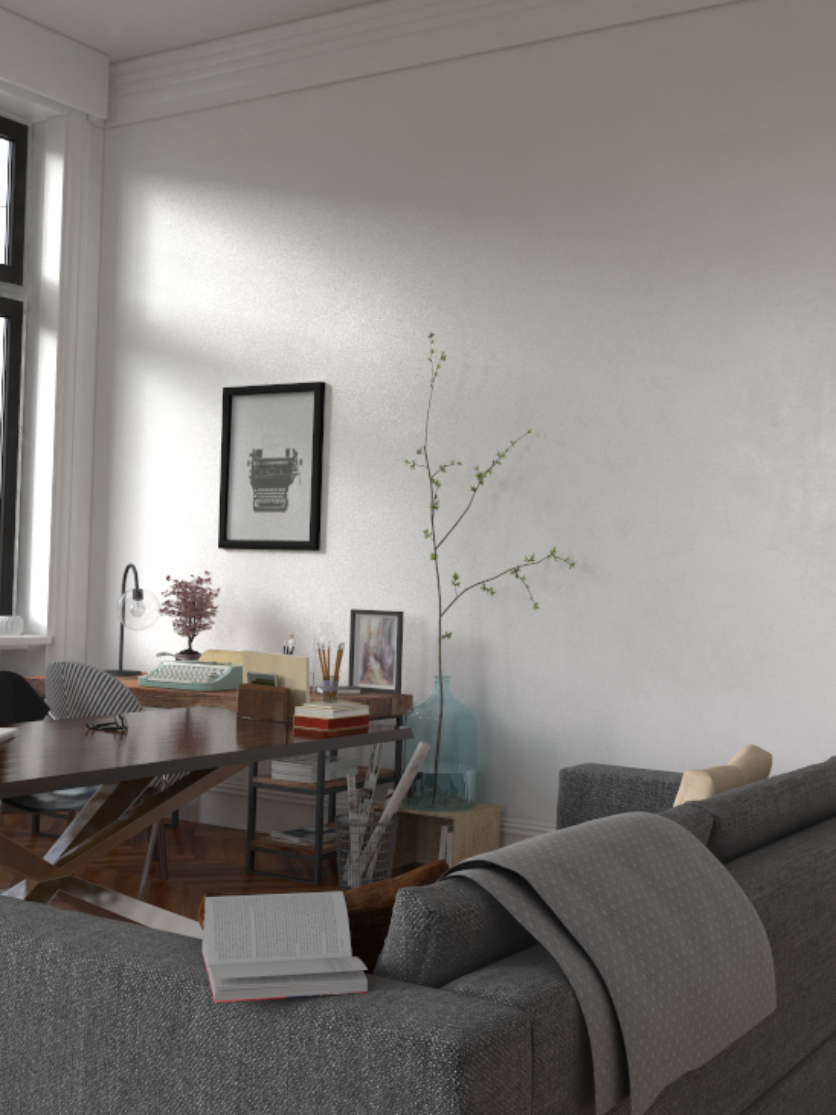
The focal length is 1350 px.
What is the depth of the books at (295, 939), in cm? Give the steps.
Edges: (202, 950), (350, 940)
True size ~ 23.5 cm
Size in pixels = sqrt((350 - 202)**2 + (950 - 940)**2) = 148 px
Depth = focal length * true size / size in pixels = 1350 * 23.5 / 148 = 214.4 cm
